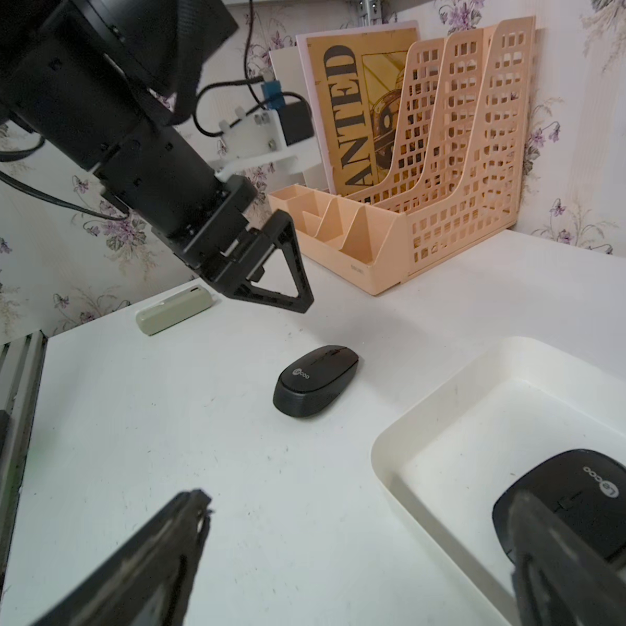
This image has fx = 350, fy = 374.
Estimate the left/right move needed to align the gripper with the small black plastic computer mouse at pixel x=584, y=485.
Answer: 0.147 metres to the right.
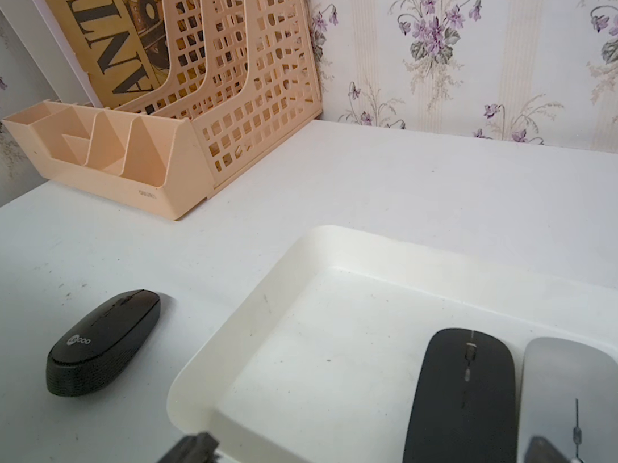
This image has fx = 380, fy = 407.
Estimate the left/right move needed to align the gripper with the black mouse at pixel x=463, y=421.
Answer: 0.061 metres to the right.
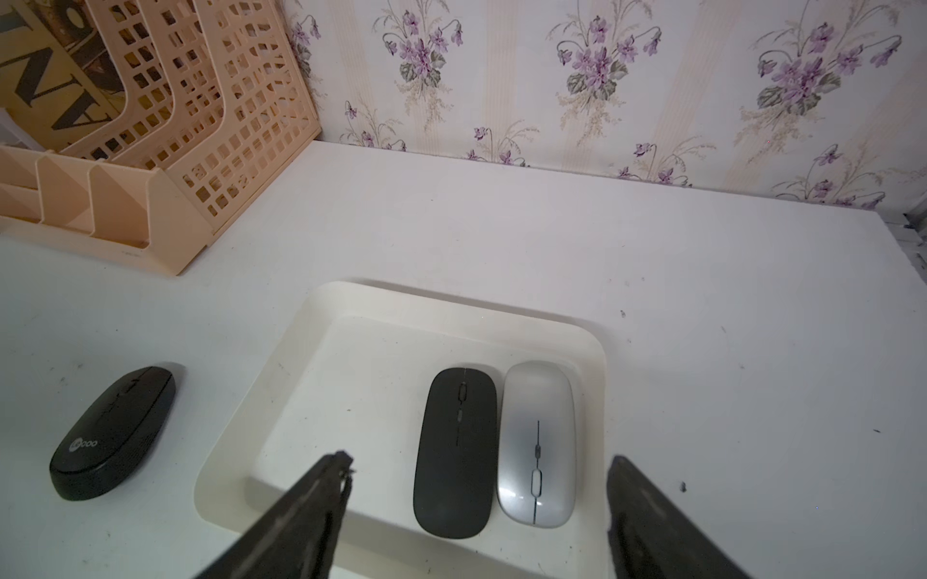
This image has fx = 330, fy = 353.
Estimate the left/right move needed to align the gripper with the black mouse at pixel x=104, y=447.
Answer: 0.277 metres to the left.
